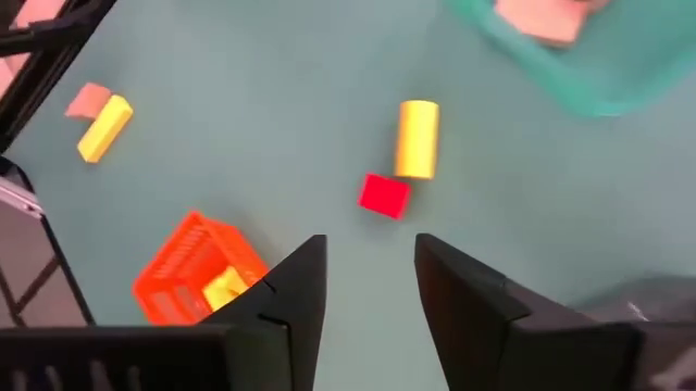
Where does the yellow cylinder sit, left or right, with respect to the gripper? Answer in a sentence. Answer: The answer is right.
Where does the red block sit, left or right, with respect to the gripper? Answer in a sentence. Answer: The answer is right.
Estimate depth: the red block. Tell me briefly. Answer: 29.4 cm or so.
How far forward until the jaws are level with the yellow cylinder? Tell me briefly. Answer: 18.8 cm or so.
